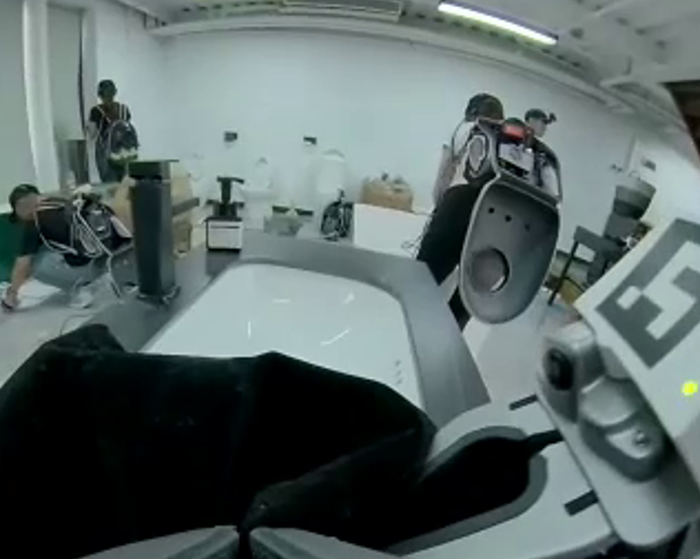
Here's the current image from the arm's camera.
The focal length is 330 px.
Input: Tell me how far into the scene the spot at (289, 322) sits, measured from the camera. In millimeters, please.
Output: The camera is 461mm from the spot at (289, 322).
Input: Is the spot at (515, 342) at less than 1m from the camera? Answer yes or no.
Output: No.
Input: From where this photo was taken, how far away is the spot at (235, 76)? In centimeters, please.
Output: I'd estimate 404.0cm.
